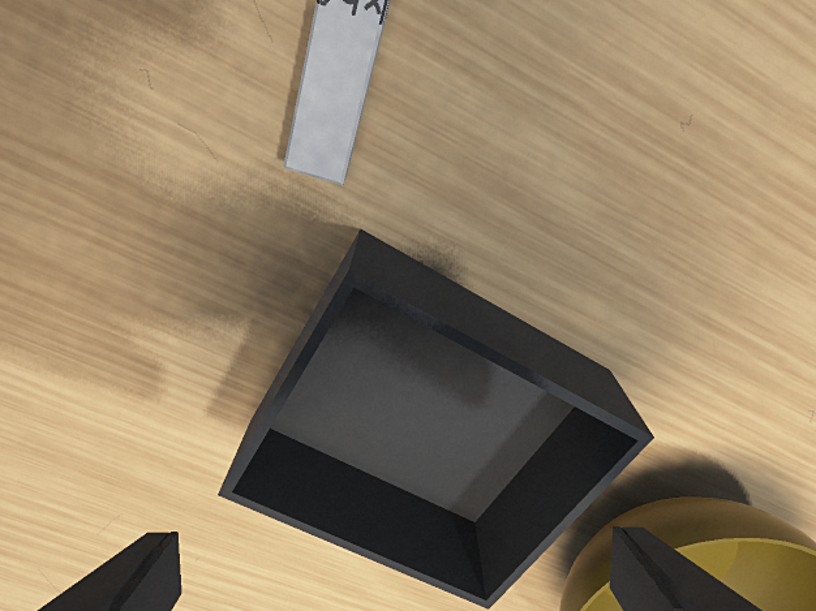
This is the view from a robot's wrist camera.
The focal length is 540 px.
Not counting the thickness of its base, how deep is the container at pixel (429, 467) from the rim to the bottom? 3.1 cm.
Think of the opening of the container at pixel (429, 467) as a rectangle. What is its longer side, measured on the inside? 8.2 cm.
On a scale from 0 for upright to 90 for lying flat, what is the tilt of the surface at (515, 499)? 0 deg.
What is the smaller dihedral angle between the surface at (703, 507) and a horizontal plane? 68 deg.
